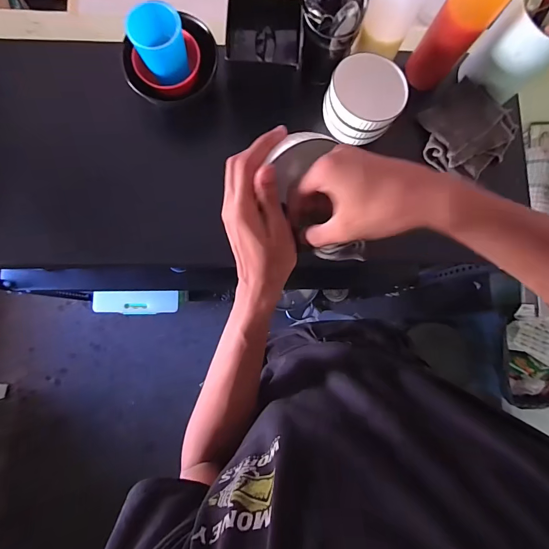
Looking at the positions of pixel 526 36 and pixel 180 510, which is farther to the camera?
pixel 526 36

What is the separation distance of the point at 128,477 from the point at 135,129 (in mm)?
1357

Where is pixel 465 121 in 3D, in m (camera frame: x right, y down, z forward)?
(0.332, -0.265, 0.597)

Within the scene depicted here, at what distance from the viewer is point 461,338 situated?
123.7 centimetres

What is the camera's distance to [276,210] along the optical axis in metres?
0.333

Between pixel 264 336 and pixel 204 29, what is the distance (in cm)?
48.7

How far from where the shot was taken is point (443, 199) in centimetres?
26.7

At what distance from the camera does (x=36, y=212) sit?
0.627m

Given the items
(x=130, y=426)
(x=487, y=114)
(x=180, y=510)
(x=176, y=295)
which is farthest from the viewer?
(x=130, y=426)

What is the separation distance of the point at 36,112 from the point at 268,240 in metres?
0.555

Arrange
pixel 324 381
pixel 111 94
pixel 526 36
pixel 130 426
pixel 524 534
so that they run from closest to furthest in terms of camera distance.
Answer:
pixel 524 534 < pixel 324 381 < pixel 526 36 < pixel 111 94 < pixel 130 426

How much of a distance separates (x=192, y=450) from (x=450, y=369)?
3.794 ft

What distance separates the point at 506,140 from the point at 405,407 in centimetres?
54.7

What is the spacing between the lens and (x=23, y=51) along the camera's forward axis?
0.570 meters

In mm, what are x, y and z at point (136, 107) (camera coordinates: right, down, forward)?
(-299, -362, 746)

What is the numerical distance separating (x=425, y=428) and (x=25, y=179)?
0.718 m

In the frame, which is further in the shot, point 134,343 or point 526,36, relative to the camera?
point 134,343

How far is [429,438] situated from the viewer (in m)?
0.253

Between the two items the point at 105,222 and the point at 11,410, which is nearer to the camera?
the point at 105,222

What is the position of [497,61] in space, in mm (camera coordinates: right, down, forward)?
(353, -338, 545)

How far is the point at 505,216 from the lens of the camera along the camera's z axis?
0.269 meters

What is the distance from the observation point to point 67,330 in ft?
5.114

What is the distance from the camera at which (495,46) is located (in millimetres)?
538
